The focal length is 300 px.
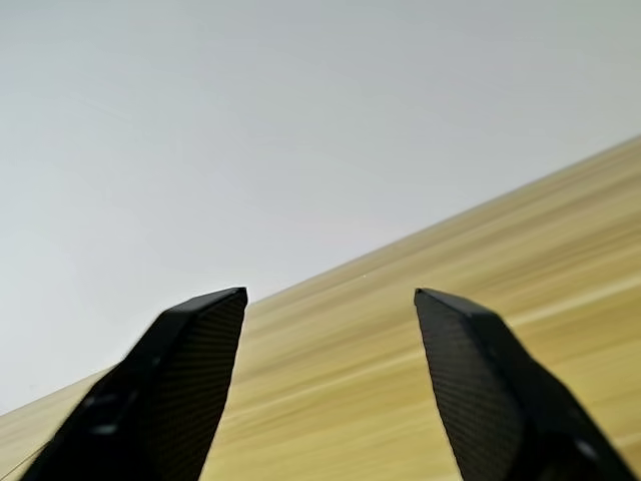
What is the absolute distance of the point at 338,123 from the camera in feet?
1.681

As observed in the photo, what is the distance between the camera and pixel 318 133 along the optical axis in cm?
52.0

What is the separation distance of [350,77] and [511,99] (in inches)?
10.03

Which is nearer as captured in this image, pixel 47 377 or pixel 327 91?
pixel 327 91

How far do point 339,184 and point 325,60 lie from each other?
0.194 m

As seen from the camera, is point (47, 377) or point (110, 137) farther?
point (47, 377)

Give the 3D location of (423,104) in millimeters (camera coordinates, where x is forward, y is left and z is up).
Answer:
(491, -158, 252)

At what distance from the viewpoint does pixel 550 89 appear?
0.463m

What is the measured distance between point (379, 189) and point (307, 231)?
153mm

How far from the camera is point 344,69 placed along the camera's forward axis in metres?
0.486

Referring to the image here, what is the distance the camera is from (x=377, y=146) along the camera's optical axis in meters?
0.519

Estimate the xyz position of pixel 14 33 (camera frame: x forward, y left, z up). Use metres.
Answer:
(0.491, 0.529, 0.386)

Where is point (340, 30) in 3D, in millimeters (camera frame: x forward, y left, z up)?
(470, -22, 355)

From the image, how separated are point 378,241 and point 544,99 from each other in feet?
1.103

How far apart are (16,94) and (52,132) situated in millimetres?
86

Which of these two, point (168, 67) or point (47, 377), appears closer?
point (168, 67)

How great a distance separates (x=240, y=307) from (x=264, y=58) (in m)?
0.527

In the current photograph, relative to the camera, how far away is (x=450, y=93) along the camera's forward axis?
18.95 inches

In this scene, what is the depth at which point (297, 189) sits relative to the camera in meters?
0.555

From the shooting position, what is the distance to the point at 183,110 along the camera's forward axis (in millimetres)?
527

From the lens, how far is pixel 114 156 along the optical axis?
553 millimetres
